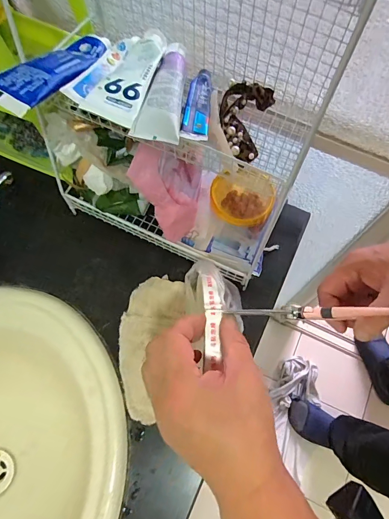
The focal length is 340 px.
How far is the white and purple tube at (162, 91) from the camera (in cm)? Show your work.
Endpoints: (171, 43), (155, 141)
Actual size ≈ 10.5 cm
Apparent size = √((171 - 155)² + (141 - 43)²) = 99 px
Depth = focal length · actual size / apparent size = 340 · 10.5 / 99 = 36.1 cm
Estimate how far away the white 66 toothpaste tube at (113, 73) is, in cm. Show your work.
Endpoints: (152, 29), (111, 122)
Actual size ≈ 10.8 cm
Apparent size = √((152 - 111)² + (122 - 29)²) = 102 px
Depth = focal length · actual size / apparent size = 340 · 10.8 / 102 = 36.0 cm
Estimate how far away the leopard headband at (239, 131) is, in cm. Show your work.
Endpoints: (258, 83), (234, 157)
Actual size ≈ 8.8 cm
Apparent size = √((258 - 234)² + (157 - 83)²) = 78 px
Depth = focal length · actual size / apparent size = 340 · 8.8 / 78 = 38.4 cm
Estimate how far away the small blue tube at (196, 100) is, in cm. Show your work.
Endpoints: (202, 69), (194, 140)
Actual size ≈ 7.8 cm
Apparent size = √((202 - 194)² + (140 - 69)²) = 71 px
Depth = focal length · actual size / apparent size = 340 · 7.8 / 71 = 37.4 cm
